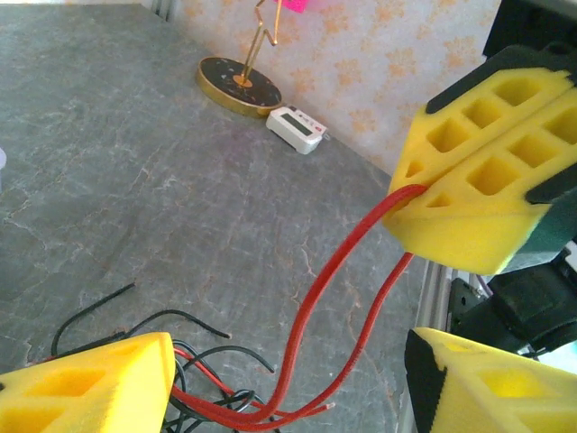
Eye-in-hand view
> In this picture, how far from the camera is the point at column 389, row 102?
Estimated at 653 mm.
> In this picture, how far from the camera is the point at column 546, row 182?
Estimated at 90 mm.
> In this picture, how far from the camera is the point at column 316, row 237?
Estimated at 450 mm.
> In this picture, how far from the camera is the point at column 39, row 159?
Estimated at 347 mm.
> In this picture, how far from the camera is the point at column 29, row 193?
Estimated at 318 mm.
